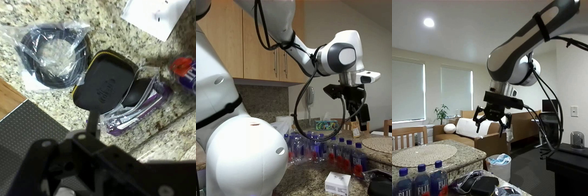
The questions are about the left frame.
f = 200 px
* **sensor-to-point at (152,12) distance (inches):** 14.9
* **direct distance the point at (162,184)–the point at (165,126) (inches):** 17.7
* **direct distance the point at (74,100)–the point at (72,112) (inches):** 3.2
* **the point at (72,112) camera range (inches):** 20.3
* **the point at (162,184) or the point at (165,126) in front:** point at (162,184)
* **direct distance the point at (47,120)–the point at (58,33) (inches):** 49.6
